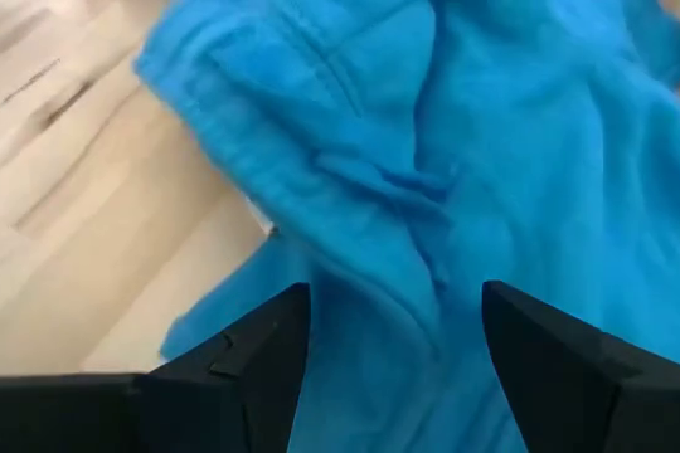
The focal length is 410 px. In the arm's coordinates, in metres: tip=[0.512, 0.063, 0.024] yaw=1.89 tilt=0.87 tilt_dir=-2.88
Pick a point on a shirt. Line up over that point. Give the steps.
Shirt: pixel (387, 252)
Where the gripper would land: (401, 302)
Offset right in the picture ≈ -0.005 m
Offset up in the picture ≈ 0.010 m
Picture right, in the arm's axes = (cos(yaw), sin(yaw)) = (cos(1.89), sin(1.89)) = (-0.314, 0.949)
Picture up, in the arm's axes = (-sin(yaw), cos(yaw)) = (-0.949, -0.314)
Move = offset right × picture right + offset up × picture up = -0.005 × (-0.314, 0.949) + 0.010 × (-0.949, -0.314) = (-0.008, -0.008) m
Goal = tip + move = (0.512, 0.063) + (-0.008, -0.008) = (0.504, 0.055) m
Length of the move = √((-0.008)² + (-0.008)²) = 0.011 m
Lined up to begin with (within 0.02 m)? 0.011 < 0.02, so yes
